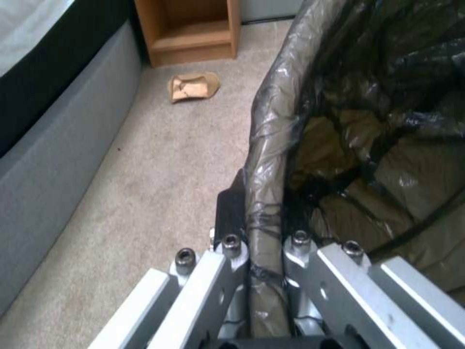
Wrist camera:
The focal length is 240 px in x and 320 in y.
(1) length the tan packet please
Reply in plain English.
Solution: In the real world, the longest dimension of the tan packet is about 7.9 inches.
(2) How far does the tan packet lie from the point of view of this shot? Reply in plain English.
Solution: The tan packet is at a depth of 36.8 inches.
